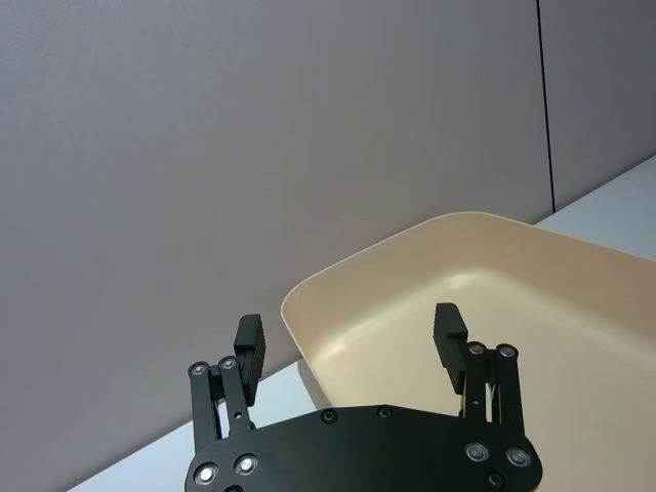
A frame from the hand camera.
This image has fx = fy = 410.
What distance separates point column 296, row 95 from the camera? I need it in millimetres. 362
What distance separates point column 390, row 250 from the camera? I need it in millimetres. 441
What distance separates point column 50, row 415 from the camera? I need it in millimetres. 337
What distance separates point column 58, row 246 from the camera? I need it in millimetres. 309
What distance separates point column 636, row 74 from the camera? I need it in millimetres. 563
